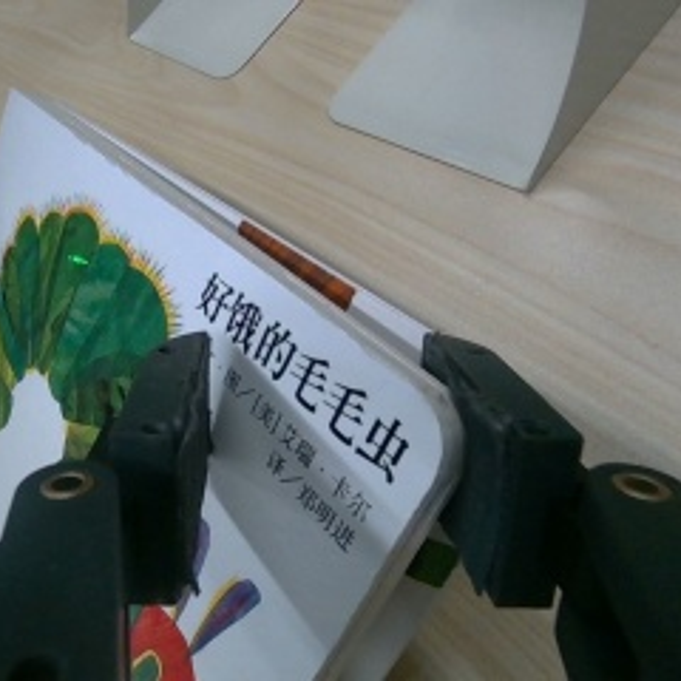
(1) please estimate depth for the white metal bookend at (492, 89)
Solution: 7.6 inches
